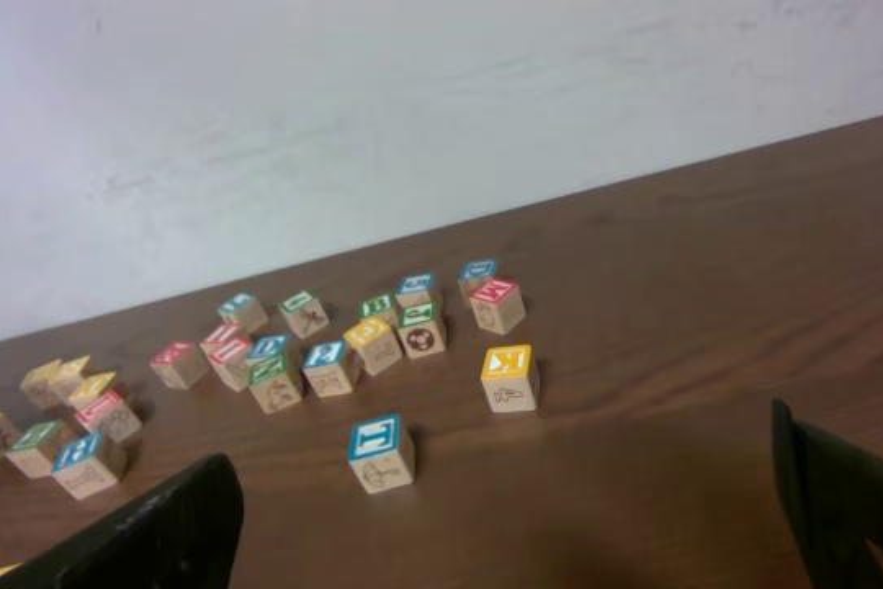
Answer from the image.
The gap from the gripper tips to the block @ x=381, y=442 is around 227 mm.
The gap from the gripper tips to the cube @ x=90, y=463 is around 402 mm.
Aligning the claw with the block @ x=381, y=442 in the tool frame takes 64 mm left and 136 mm down.
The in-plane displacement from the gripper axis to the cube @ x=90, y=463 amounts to 283 mm left and 192 mm down.
